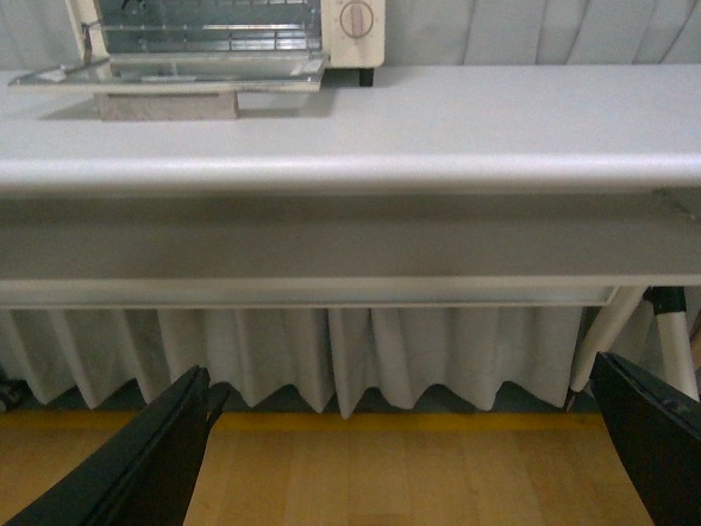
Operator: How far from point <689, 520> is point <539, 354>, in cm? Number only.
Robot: 91.7
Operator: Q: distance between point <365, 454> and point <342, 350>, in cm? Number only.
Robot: 20.6
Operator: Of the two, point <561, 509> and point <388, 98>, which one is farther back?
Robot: point <561, 509>
